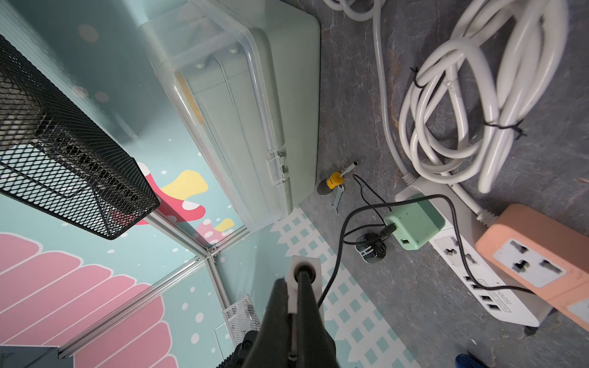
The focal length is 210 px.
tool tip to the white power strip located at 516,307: 25.2 cm.
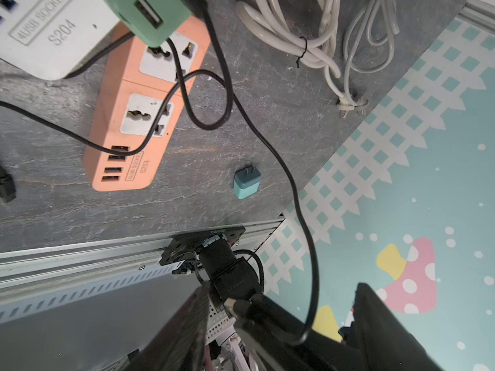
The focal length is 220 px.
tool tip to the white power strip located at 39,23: 17.1 cm.
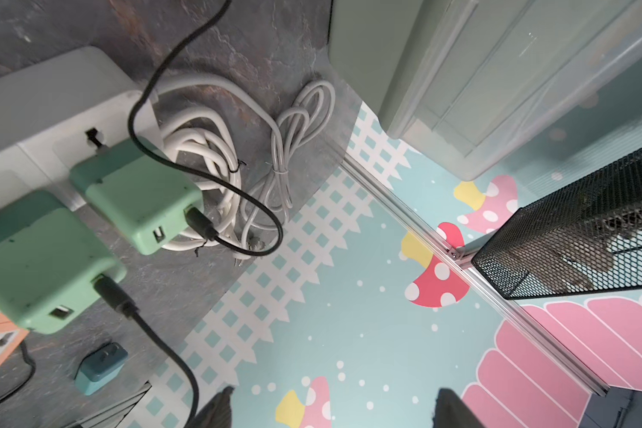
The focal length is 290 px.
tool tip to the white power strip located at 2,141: 15.6 cm.
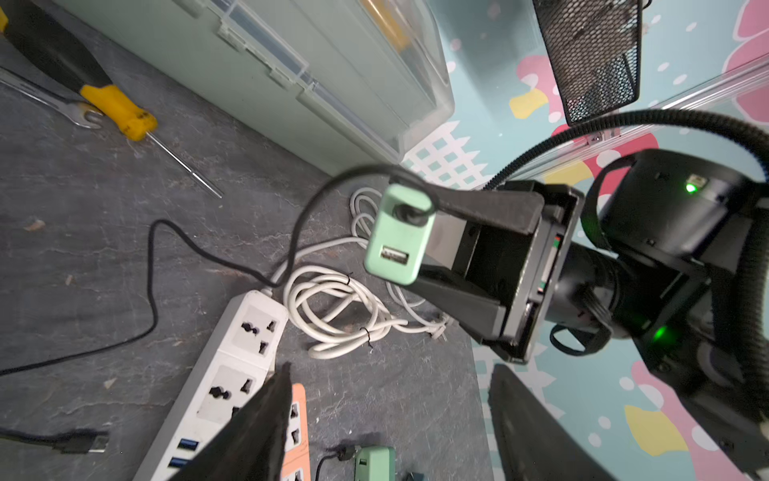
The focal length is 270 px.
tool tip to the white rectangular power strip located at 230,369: 18.5 cm.
